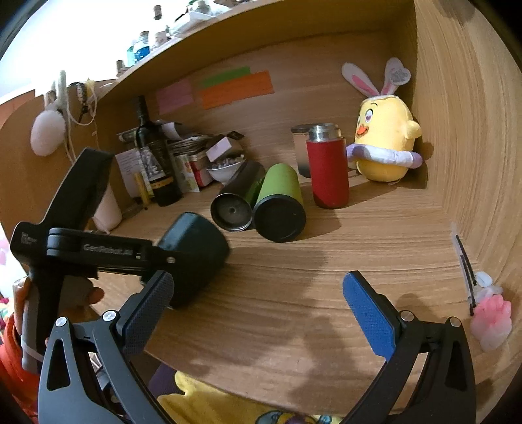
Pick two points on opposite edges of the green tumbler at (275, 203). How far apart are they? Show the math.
Physical span ≈ 5.9 cm
Edge pixels: (254, 208), (302, 198)
Span in the image = √((302 − 254)² + (208 − 198)²) = 49 px
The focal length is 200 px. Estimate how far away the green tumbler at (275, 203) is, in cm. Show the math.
Distance from the camera = focal length × physical span / span in the image = 200 × 5.9 / 49 = 24.1 cm
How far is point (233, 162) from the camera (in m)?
0.487
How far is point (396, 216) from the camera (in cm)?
24.6
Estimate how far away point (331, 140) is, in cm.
25.1
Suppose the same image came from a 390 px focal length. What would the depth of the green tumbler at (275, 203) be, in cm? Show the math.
Distance from the camera = focal length × physical span / span in the image = 390 × 5.9 / 49 = 47.0 cm
